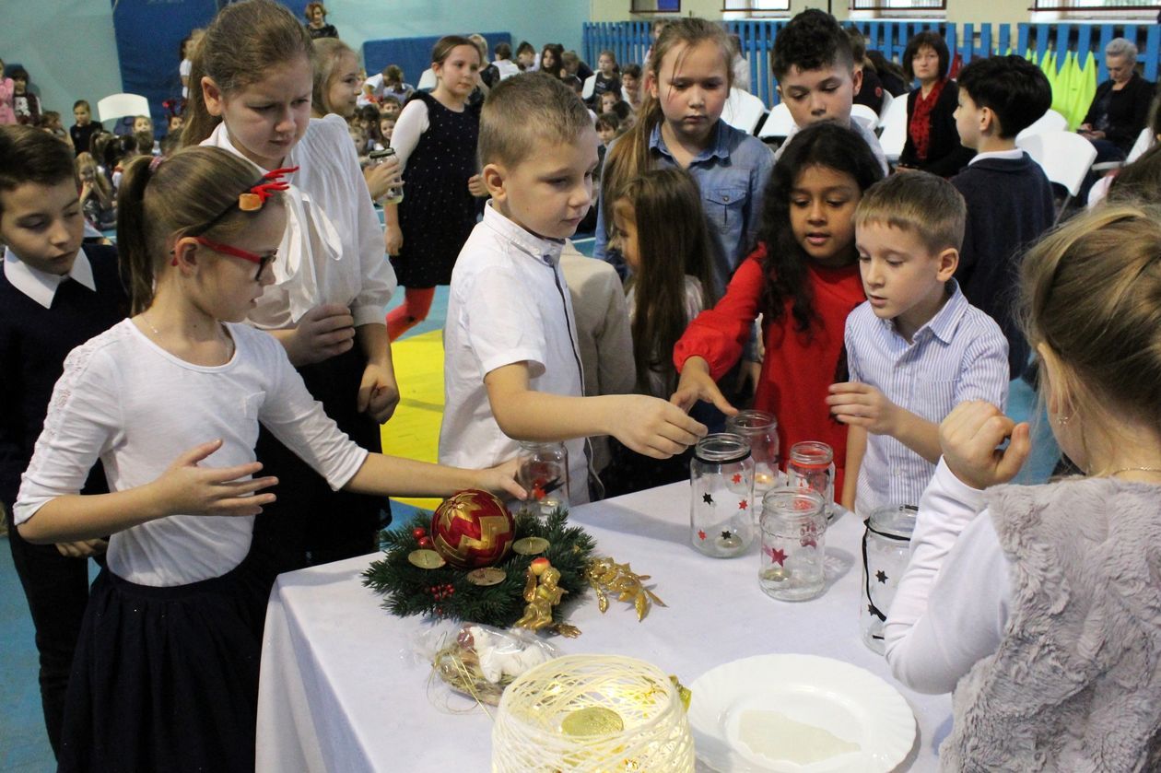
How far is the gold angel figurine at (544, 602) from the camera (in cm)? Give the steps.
Edges: (545, 558), (545, 631)
Physical span ≈ 10.2 cm
Span in pixels = 631 - 558 = 73 px
Focal length ≈ 970 px
Distance = focal length * physical span / span in pixels = 970 * 10.2 / 73 = 135.5 cm
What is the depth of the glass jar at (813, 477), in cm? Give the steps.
Edges: (827, 445), (827, 518)
Physical span ≈ 12.0 cm
Span in pixels = 518 - 445 = 73 px
Distance = focal length * physical span / span in pixels = 970 * 12.0 / 73 = 159.5 cm
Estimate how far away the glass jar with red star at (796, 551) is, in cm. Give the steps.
Edges: (793, 487), (790, 602)
Physical span ≈ 16.8 cm
Span in pixels = sqrt((793 - 790)^2 + (602 - 487)^2) = 115 px
Distance = focal length * physical span / span in pixels = 970 * 16.8 / 115 = 141.7 cm
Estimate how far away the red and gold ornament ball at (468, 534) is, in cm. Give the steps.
Edges: (430, 532), (514, 532)
Physical span ≈ 12.1 cm
Span in pixels = 514 - 430 = 84 px
Distance = focal length * physical span / span in pixels = 970 * 12.1 / 84 = 139.7 cm
